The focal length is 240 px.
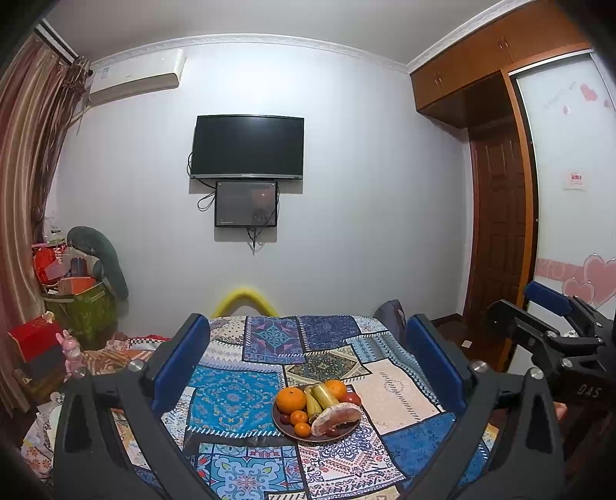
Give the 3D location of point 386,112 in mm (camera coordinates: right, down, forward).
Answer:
(647, -1134, 1671)

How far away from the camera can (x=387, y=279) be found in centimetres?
182.3

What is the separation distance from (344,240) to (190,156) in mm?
1233

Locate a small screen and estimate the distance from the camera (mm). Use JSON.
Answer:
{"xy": [246, 204], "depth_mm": 1424}

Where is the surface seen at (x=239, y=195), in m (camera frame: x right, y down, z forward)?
(-0.435, -0.327, 1.406)

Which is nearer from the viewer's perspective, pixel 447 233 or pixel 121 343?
pixel 121 343

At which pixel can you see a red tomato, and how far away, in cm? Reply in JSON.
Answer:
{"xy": [352, 398], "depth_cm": 43.4}

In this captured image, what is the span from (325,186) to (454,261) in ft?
4.911

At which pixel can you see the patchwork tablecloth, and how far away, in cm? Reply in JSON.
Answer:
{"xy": [235, 400], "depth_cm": 45.9}

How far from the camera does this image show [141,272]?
134.0cm

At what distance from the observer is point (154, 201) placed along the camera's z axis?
1.329 metres

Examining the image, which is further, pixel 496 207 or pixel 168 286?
pixel 496 207

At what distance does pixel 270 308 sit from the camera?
5.228 feet

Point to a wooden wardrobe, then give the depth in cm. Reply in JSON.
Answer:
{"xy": [497, 215], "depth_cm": 162.9}

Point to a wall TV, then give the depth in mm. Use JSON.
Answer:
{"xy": [248, 148], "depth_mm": 1386}

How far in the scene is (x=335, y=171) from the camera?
162.1 cm

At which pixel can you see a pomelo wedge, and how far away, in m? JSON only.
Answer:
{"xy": [335, 418], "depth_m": 0.380}

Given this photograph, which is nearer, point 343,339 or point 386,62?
point 343,339

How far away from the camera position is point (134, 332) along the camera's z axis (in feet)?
4.443

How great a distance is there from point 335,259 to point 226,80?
1.572 meters

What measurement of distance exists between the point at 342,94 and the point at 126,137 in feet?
5.524

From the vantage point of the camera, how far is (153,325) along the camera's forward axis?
4.569 feet

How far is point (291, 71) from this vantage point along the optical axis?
1445mm
